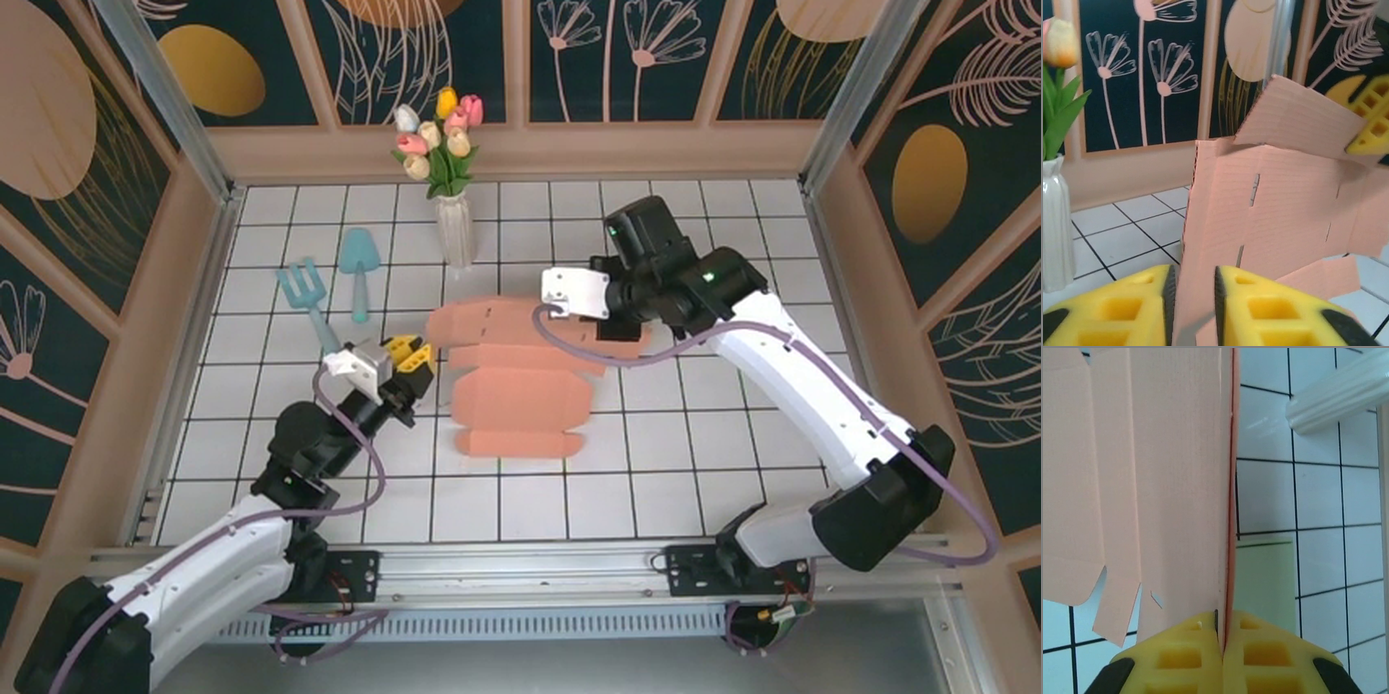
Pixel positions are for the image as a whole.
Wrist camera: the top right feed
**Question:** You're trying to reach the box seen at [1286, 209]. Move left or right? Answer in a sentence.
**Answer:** I'd say right.

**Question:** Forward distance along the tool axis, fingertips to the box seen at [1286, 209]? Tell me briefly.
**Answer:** About 103 mm along the axis.

